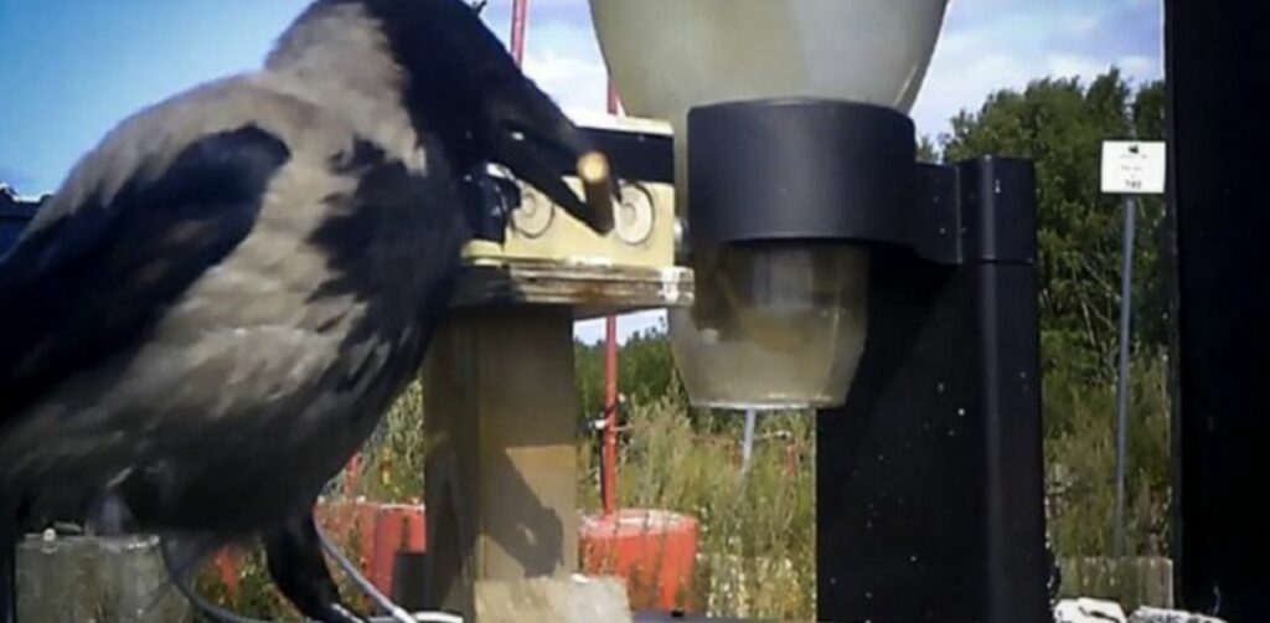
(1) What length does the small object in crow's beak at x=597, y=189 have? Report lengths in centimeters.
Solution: About 2.7 cm
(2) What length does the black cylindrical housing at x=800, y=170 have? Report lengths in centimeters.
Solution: About 8.0 cm
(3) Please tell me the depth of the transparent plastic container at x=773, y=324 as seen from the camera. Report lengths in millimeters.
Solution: About 1067 mm
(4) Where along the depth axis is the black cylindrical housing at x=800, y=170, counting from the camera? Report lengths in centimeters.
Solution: About 100.6 cm
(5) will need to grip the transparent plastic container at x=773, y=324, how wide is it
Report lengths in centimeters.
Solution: About 7.7 cm
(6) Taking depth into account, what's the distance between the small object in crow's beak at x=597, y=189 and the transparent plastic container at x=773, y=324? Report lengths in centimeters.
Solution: About 14.2 cm
